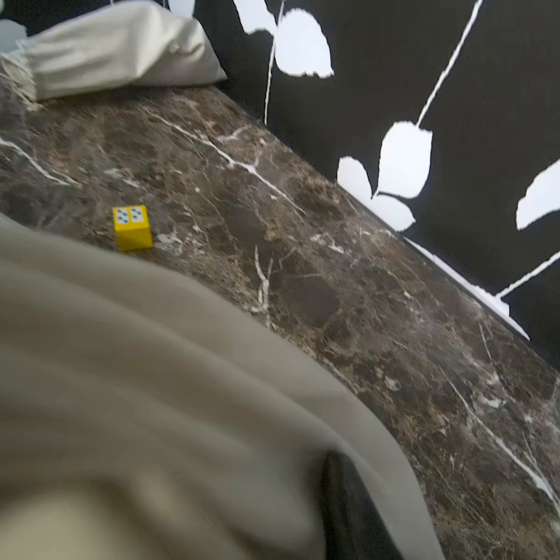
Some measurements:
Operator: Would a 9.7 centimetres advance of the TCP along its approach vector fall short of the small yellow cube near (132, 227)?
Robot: Yes.
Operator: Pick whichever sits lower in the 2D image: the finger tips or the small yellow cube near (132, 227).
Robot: The finger tips.
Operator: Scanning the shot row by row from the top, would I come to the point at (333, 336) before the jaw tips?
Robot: Yes.
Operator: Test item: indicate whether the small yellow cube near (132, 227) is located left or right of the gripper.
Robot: Left.
